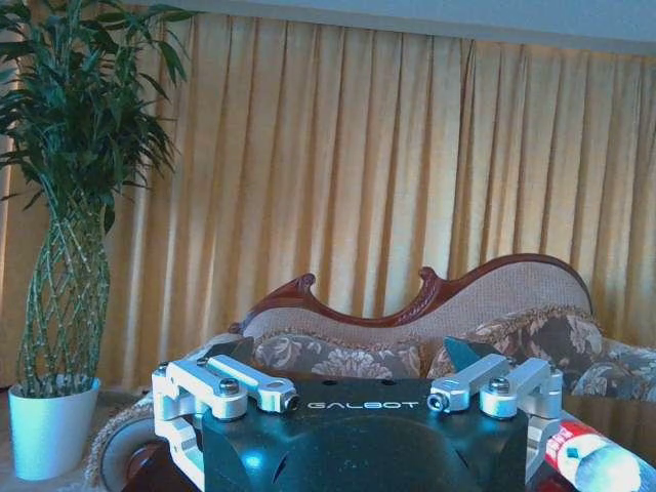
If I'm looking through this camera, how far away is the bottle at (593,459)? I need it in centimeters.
39 centimeters

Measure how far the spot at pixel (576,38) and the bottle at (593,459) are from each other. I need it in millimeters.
2596 millimeters

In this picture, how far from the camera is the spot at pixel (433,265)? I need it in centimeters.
241 centimeters

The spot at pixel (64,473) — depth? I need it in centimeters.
166 centimeters

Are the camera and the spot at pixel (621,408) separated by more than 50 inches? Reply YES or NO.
NO

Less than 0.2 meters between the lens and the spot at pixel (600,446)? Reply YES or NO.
NO

